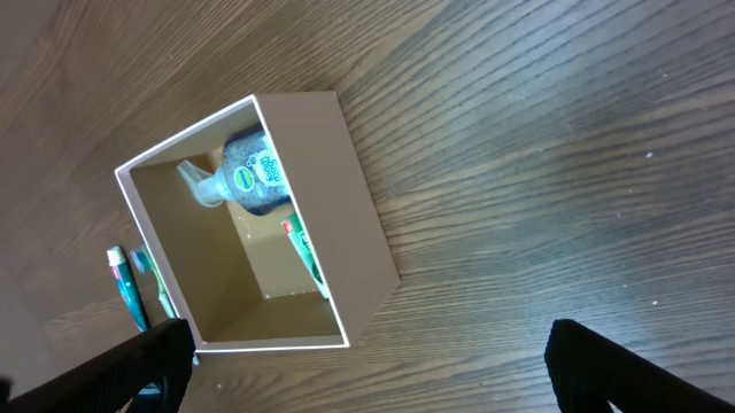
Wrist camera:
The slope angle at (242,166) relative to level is 5°.
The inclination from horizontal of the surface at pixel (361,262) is 89°.
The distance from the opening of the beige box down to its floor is 10.1 cm.
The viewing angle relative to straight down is 31°.
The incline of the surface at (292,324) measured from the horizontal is 88°.
